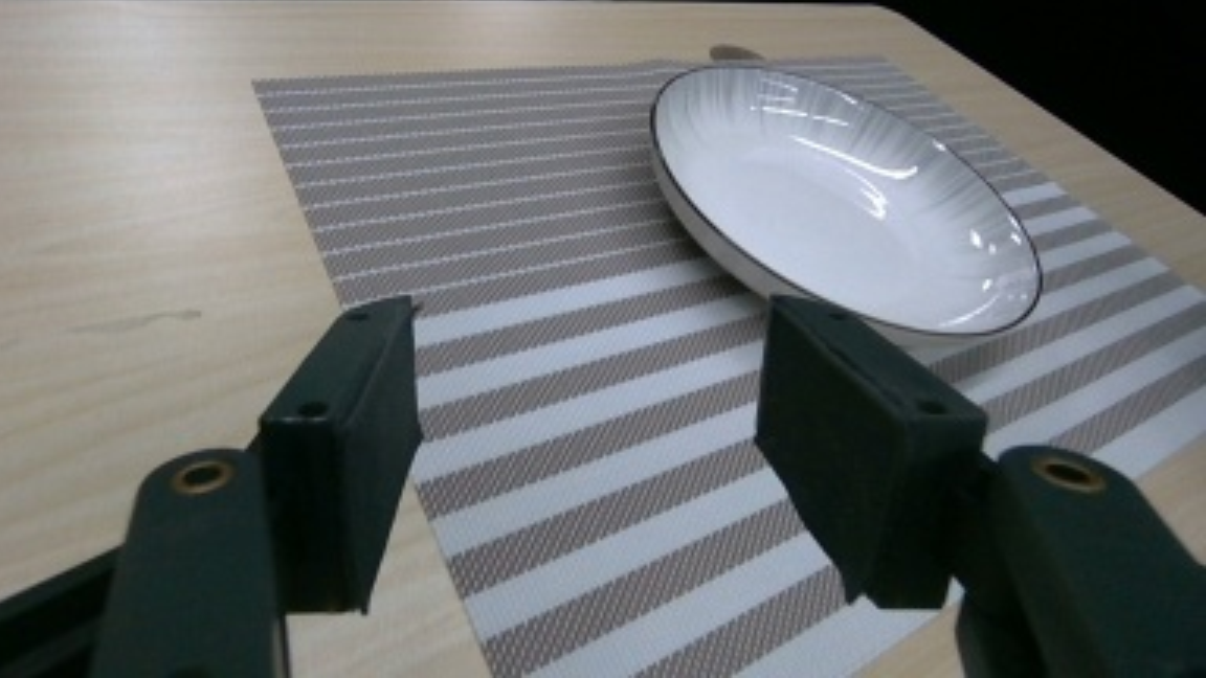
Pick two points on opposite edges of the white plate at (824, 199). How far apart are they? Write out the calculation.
Real size ≈ 17.5 cm
Edges: (655, 140), (1040, 276)
Size in the image = √((1040 - 655)² + (276 - 140)²) = 408 px
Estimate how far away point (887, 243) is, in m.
0.338
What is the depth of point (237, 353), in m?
0.210
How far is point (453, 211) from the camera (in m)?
0.277
